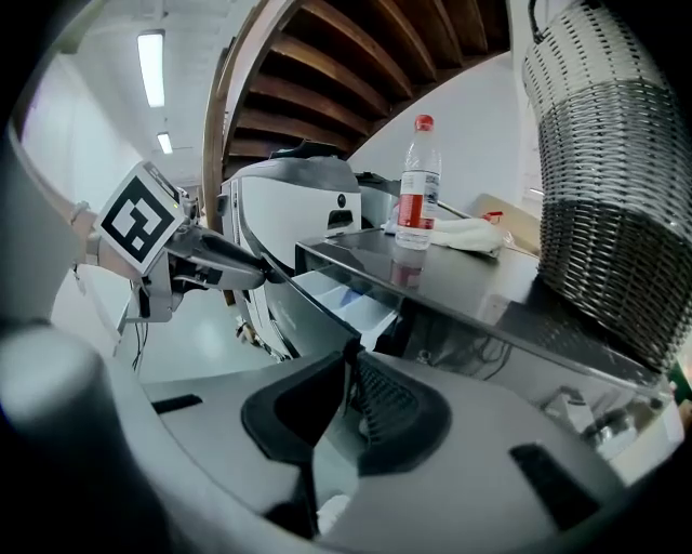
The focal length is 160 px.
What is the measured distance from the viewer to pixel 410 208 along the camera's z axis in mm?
240

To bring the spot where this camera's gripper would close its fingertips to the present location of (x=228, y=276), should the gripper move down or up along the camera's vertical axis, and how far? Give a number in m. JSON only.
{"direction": "up", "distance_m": 0.051}

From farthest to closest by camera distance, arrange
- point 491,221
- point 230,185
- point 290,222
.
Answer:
point 491,221, point 230,185, point 290,222

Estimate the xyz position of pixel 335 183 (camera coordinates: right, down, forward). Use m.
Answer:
(-0.056, -0.339, 0.560)

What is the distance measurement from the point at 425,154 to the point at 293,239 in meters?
0.437

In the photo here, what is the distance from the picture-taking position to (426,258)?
23.1cm

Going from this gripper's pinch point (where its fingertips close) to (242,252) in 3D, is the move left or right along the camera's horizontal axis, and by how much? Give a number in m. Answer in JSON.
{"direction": "left", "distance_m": 0.148}

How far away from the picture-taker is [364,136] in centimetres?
135.0

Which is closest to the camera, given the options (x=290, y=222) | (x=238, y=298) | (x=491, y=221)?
(x=290, y=222)

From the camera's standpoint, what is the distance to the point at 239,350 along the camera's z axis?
37.65 inches

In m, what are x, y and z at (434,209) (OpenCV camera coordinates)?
(0.133, -0.104, 0.235)

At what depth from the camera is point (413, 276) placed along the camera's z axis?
166mm

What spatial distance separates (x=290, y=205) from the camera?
47.2cm

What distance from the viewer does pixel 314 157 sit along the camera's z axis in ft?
1.686

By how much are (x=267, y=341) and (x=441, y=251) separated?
0.866 m

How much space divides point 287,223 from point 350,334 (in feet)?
1.583

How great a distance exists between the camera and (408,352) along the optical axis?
143 millimetres

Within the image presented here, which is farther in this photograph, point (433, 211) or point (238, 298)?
point (238, 298)

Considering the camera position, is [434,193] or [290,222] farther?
[290,222]

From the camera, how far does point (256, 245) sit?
54.1 centimetres

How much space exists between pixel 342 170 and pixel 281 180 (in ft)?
0.836

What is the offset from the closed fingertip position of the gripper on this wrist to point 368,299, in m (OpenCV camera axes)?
(0.029, -0.021, 0.101)

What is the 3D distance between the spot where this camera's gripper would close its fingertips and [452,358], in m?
0.093

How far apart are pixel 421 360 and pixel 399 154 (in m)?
1.681

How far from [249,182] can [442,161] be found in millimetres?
1414

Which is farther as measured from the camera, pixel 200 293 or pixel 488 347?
pixel 200 293

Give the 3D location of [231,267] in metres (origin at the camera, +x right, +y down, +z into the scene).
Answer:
(-0.133, -0.008, 0.160)
